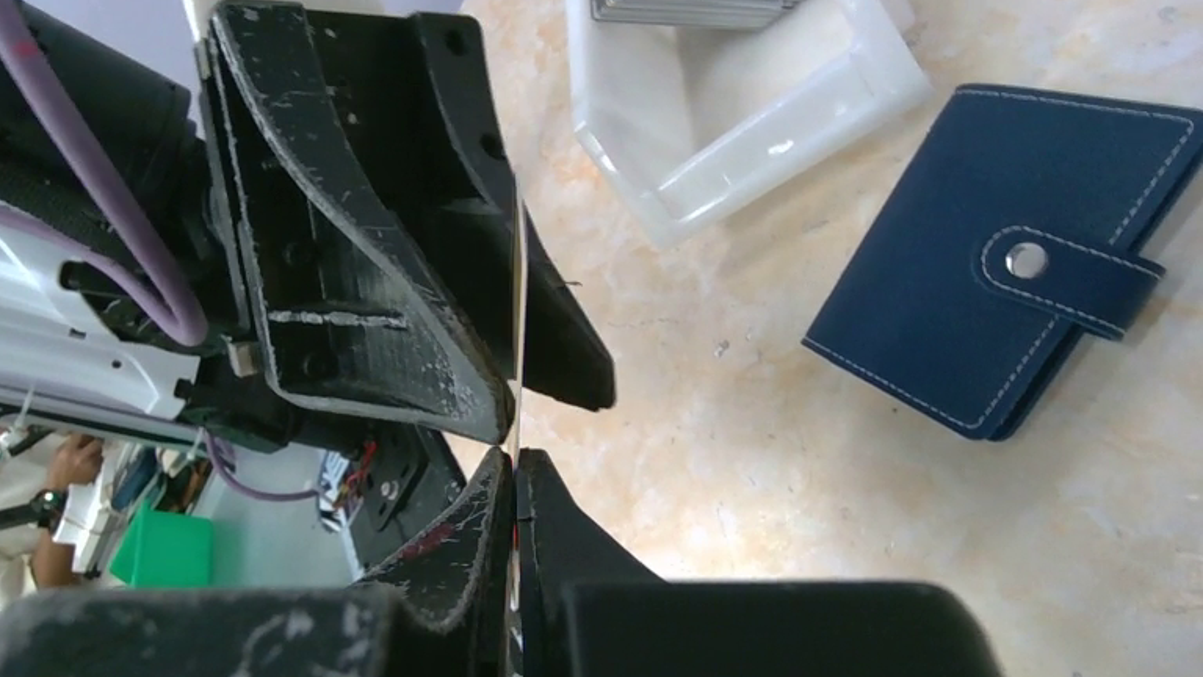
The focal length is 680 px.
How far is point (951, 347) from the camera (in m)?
0.21
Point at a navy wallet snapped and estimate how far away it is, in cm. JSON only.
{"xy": [997, 268], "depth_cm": 18.8}
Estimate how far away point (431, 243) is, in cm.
19.1
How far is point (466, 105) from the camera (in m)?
0.19
